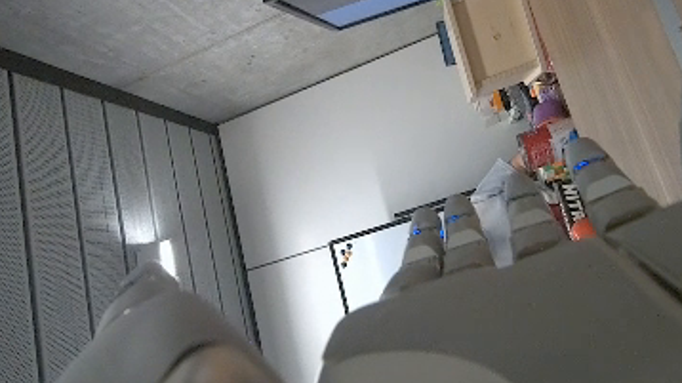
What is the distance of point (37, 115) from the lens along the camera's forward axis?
1578mm

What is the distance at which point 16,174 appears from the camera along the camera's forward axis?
1452 mm

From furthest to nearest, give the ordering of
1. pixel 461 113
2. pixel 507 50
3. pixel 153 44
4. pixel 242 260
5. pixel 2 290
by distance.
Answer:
pixel 242 260 > pixel 461 113 > pixel 153 44 > pixel 2 290 > pixel 507 50

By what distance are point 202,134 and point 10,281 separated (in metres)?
1.311

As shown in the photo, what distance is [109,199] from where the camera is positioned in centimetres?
178.9

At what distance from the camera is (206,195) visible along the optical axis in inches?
94.60

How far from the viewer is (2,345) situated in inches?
51.01

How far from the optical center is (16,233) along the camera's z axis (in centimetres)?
140.7

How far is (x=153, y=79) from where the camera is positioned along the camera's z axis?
198.6 cm

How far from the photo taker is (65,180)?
1.624m

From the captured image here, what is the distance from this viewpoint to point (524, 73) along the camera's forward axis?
0.633 metres

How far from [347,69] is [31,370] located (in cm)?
192.1

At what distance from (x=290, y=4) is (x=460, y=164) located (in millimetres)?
1586

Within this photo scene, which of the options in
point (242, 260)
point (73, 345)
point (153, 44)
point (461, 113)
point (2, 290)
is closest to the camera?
point (2, 290)

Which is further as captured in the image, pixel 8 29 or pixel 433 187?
pixel 433 187

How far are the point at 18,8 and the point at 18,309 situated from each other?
0.885 m

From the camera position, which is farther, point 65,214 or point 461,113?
point 461,113

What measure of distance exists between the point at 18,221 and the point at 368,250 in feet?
4.536

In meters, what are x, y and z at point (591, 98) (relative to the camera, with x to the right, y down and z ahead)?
(0.249, -0.086, 0.411)

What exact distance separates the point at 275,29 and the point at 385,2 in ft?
2.647

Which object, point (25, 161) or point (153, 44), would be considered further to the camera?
point (153, 44)

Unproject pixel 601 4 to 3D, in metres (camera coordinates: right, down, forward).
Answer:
(0.209, -0.138, 0.327)

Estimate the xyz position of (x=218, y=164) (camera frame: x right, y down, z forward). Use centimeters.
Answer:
(-74.7, -15.8, 258.5)
